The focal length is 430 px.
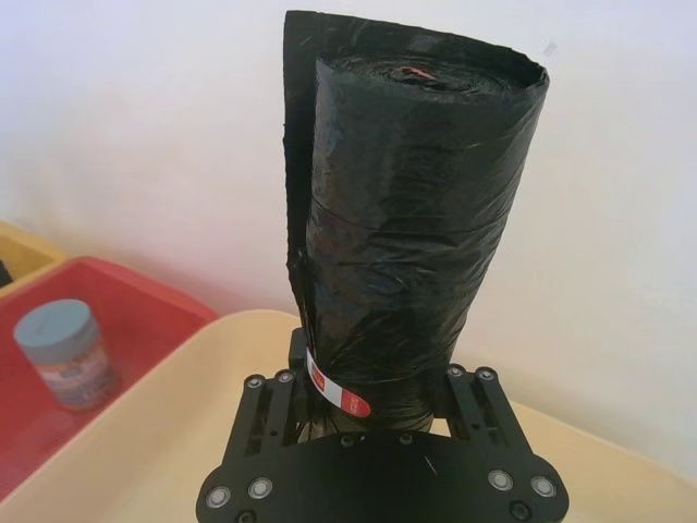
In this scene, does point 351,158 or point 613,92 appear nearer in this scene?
point 351,158

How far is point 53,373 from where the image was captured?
1.020 feet

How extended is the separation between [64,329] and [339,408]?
26.9 centimetres

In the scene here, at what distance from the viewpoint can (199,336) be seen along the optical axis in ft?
1.037

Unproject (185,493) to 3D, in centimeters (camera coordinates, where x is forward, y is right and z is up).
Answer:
(29.5, -11.4, -16.1)

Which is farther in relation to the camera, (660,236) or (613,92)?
(660,236)

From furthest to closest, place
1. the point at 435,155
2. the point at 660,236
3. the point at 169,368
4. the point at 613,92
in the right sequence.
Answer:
the point at 169,368, the point at 660,236, the point at 613,92, the point at 435,155

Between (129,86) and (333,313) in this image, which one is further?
(129,86)

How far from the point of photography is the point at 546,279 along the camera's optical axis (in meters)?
0.225

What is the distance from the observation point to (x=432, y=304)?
0.100 m

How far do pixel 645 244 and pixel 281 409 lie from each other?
174mm

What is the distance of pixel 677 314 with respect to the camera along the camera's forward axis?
20.4 centimetres

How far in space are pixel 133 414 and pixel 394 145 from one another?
278mm

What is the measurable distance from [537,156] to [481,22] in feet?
0.208

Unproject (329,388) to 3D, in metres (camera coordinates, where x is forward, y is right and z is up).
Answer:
(0.125, -0.006, -0.037)

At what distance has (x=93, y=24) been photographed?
0.303 metres

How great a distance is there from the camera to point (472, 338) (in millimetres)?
274

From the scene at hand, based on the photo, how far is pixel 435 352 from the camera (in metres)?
0.116

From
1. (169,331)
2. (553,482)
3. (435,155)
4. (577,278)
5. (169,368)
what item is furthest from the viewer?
(169,331)

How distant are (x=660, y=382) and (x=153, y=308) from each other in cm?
36.4

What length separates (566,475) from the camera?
10.33 inches

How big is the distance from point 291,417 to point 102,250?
0.418 meters

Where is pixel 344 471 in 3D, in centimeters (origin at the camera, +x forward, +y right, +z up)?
(10.0, -0.1, -5.0)
